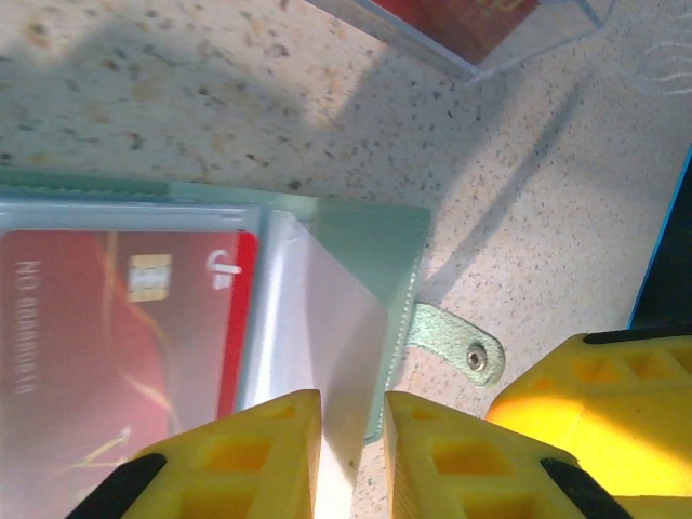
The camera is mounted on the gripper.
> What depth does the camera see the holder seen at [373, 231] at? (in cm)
15.0
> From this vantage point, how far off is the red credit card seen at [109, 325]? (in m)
0.090
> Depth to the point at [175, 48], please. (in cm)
9.5
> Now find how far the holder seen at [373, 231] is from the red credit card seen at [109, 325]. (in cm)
8.9
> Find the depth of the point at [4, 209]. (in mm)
73
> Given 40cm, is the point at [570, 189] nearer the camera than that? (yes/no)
Yes
